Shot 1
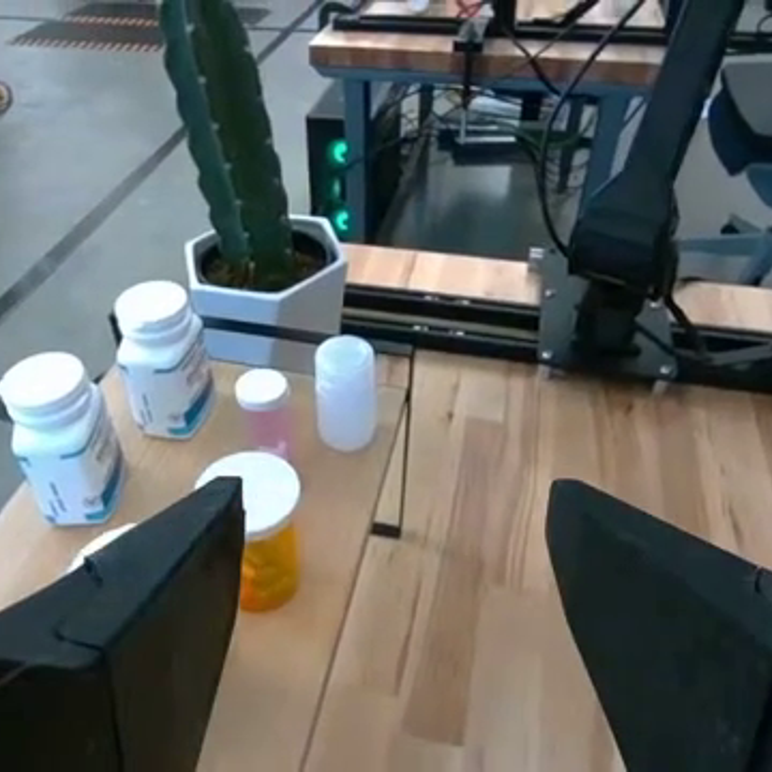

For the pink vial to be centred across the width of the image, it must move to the right.
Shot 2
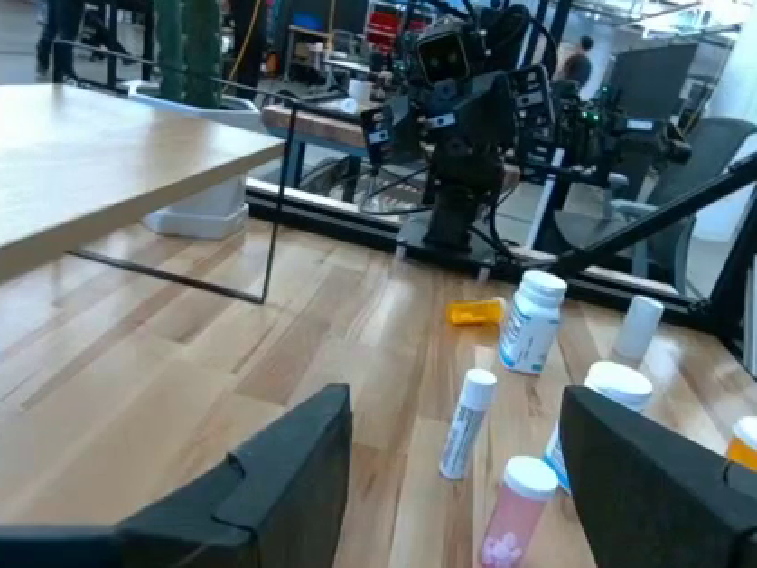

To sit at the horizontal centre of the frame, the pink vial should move left.
